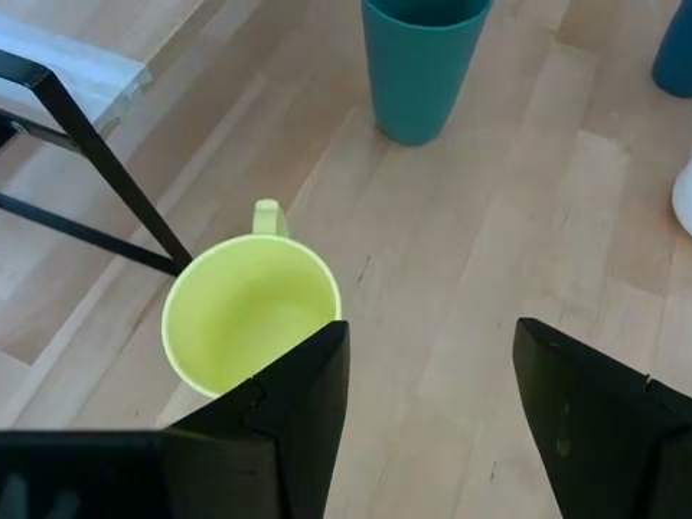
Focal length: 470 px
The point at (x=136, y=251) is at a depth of 13.6in.
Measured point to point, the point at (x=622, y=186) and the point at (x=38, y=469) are 16.2in apart.
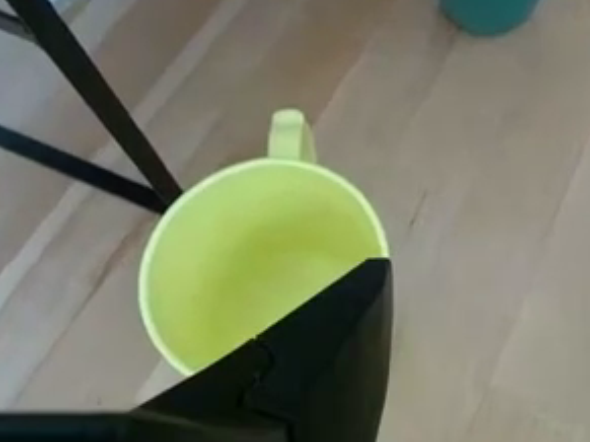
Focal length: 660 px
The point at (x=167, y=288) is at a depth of 9.8in.
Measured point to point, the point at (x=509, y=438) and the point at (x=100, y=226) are 8.8in apart.
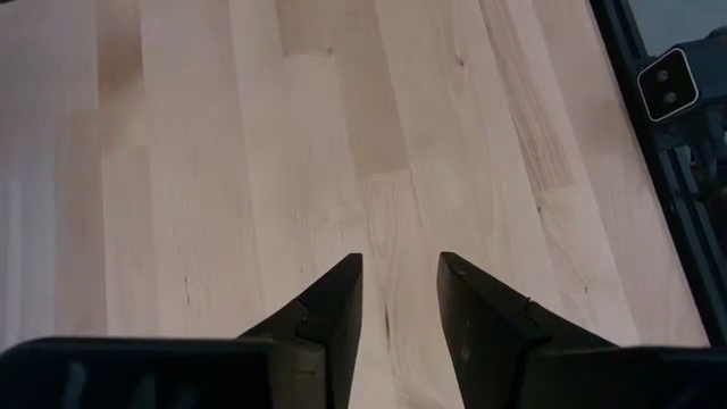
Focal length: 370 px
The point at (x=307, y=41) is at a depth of 13.6in.
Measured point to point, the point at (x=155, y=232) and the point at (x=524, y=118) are 13.3in apart.
